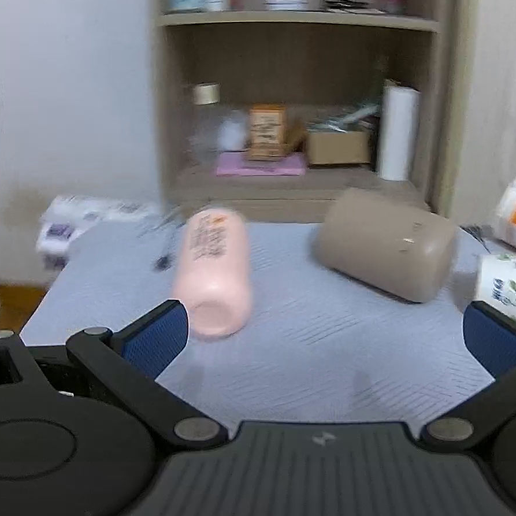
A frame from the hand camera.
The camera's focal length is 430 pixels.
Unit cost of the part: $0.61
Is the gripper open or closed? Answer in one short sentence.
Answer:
The gripper is open, with its fingers spread apart.
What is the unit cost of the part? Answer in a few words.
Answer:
$0.61
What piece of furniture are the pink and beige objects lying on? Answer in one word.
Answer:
Table
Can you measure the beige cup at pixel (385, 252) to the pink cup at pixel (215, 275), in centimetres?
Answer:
roughly 13.3 centimeters
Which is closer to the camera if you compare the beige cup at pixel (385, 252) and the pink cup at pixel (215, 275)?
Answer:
The pink cup, I think.
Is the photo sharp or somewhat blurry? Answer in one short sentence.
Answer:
The photo is somewhat blurry, especially in the background.
